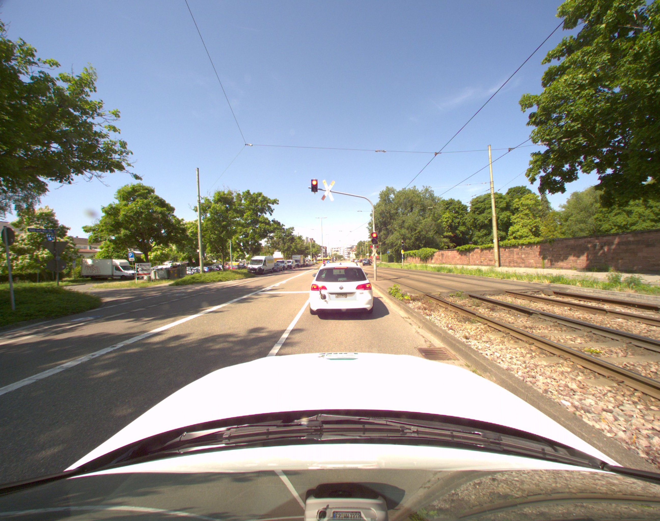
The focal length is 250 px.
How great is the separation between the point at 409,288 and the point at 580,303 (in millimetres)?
5409

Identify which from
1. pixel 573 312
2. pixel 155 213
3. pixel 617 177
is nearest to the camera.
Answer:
pixel 573 312

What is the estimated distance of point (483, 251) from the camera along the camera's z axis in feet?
81.2

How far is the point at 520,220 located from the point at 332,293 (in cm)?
8469

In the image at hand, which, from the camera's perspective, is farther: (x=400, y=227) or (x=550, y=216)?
(x=550, y=216)

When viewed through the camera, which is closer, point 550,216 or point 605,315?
point 605,315

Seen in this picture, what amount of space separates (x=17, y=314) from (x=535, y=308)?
51.9 feet

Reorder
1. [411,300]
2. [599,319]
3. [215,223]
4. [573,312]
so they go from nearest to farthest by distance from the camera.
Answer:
[599,319]
[573,312]
[411,300]
[215,223]

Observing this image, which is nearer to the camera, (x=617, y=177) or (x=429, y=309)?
(x=429, y=309)

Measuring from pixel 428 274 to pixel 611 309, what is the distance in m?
13.0

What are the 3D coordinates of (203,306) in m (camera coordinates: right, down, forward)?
(-4.66, 1.66, 8.77)

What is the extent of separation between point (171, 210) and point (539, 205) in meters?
86.6

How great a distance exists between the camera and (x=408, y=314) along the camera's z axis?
21.7ft

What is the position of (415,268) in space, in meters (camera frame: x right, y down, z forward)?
(8.65, 0.97, 26.37)

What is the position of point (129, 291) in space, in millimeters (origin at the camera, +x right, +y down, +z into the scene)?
(-14244, 2235, 17161)

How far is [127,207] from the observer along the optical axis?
78.5 ft

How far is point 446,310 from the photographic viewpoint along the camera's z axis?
23.4 ft

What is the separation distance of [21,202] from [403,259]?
52438 mm

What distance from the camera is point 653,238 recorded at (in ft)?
37.3

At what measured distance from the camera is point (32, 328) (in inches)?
273

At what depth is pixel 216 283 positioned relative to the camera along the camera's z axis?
67.3 ft

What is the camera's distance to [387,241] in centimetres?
5446

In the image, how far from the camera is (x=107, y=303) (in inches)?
484
